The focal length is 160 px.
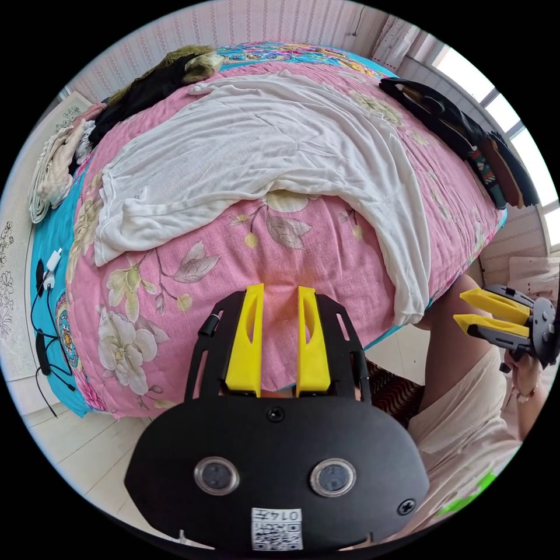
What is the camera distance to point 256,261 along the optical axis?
17.0 centimetres

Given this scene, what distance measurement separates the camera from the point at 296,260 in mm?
172

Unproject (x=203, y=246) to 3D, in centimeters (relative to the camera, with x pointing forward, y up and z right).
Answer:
(16.4, 4.2, -8.5)

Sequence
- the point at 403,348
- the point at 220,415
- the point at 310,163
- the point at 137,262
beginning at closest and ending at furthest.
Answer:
the point at 220,415 → the point at 137,262 → the point at 310,163 → the point at 403,348

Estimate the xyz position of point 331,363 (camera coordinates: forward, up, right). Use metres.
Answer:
(0.069, -0.036, 0.023)

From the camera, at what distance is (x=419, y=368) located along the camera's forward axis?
2.494 ft

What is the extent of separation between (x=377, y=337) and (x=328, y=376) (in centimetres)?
16.6

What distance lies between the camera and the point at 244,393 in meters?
0.060

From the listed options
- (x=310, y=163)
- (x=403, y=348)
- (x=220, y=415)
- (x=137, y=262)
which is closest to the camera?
(x=220, y=415)

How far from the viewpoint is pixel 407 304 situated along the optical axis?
0.186 meters

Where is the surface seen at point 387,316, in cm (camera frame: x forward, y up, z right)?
(18.9, -4.1, 14.0)

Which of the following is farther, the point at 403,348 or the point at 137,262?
the point at 403,348

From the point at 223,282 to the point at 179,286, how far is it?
0.051 metres

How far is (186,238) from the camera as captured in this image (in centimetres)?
16.0

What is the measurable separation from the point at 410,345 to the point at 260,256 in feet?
3.544

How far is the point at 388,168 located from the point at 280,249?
0.241 m

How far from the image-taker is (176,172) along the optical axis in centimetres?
16.0

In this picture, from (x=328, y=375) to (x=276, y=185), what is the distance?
0.596 feet

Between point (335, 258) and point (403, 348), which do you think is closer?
point (335, 258)

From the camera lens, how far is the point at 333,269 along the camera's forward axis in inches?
6.93

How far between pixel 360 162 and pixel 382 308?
0.218m

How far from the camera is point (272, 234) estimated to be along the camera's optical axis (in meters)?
0.171

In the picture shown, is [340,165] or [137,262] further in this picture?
[340,165]
